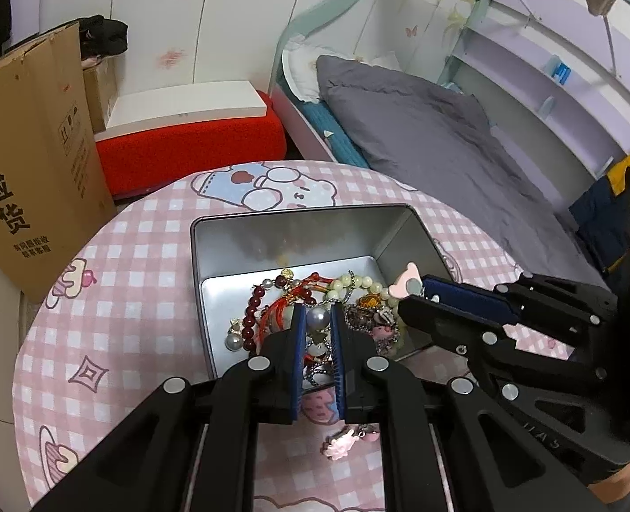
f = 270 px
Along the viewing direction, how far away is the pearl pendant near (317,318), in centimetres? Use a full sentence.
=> The pearl pendant near (317,318) lies at roughly 12.1 cm from the camera.
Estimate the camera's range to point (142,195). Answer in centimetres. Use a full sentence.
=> The range from the camera to point (142,195) is 96.2 cm.
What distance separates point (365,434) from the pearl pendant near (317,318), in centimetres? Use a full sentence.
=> The direct distance between point (365,434) and the pearl pendant near (317,318) works out to 9.5 cm.
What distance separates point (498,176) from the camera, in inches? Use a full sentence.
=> The distance between the lens and point (498,176) is 34.5 in.
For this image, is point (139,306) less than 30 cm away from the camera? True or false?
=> true
